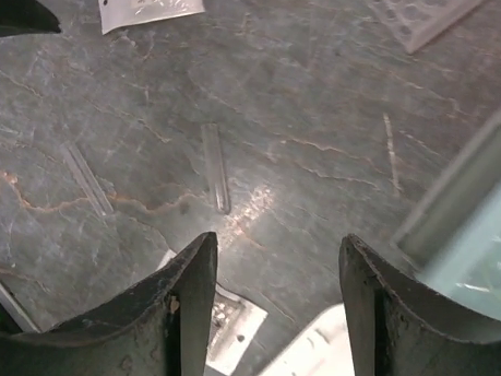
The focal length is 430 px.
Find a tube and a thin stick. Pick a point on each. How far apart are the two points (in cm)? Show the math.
Tube: pixel (217, 168), depth: about 36.2 cm
Thin stick: pixel (391, 153), depth: about 34.9 cm
Gap across the image: about 14.4 cm
Depth gap = 36.2 - 34.9 = 1.3 cm
Total distance = sqrt(gap across the image^2 + depth gap^2) = sqrt(14.4^2 + 1.3^2) = 14.5 cm
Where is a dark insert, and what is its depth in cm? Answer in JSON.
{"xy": [227, 324], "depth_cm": 34.2}
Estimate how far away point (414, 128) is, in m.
0.349
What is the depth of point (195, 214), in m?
0.358
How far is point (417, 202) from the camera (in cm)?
34.1
